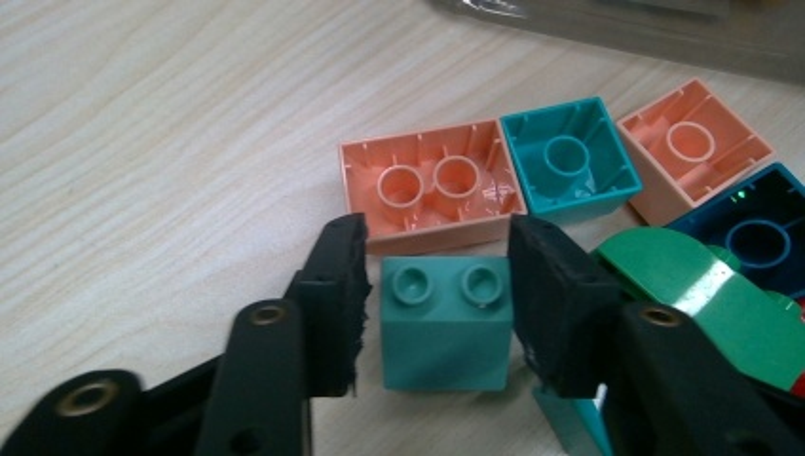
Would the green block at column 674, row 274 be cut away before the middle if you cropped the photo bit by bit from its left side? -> no
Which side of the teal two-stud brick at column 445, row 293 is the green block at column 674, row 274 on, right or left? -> right
